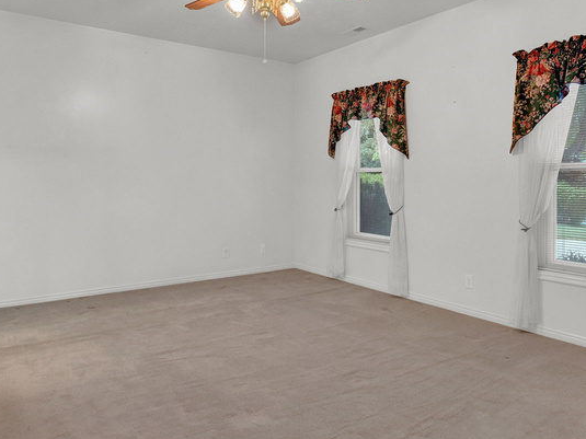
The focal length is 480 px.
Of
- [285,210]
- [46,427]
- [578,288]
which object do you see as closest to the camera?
[46,427]

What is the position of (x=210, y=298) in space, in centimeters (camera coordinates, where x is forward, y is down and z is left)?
(497, 79, 85)

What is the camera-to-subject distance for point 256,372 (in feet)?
10.3

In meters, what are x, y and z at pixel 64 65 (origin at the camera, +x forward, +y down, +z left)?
(4.70, -1.58, 2.33)

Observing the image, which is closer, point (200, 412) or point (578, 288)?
point (200, 412)

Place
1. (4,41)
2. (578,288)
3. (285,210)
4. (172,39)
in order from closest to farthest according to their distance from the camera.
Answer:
(578,288)
(4,41)
(172,39)
(285,210)

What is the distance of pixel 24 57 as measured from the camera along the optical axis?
177 inches

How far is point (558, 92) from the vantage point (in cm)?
365

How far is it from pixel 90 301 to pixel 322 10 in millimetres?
3618

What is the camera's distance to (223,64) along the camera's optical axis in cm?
581

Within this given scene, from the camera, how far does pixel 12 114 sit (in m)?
4.49

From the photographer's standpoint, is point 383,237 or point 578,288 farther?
point 383,237

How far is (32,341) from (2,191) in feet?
5.40

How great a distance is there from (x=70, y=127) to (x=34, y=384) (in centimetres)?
280

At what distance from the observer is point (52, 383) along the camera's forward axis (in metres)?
2.94

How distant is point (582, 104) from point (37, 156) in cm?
484

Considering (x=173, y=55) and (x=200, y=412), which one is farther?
(x=173, y=55)

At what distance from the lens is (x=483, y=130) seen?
4234 millimetres

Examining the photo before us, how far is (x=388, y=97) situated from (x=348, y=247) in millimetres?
1854

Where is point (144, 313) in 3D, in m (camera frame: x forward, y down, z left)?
(4.41, 0.85, 1.37)

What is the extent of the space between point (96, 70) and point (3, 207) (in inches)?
65.3

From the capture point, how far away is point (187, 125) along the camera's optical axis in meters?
5.59

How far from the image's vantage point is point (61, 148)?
4.77 metres
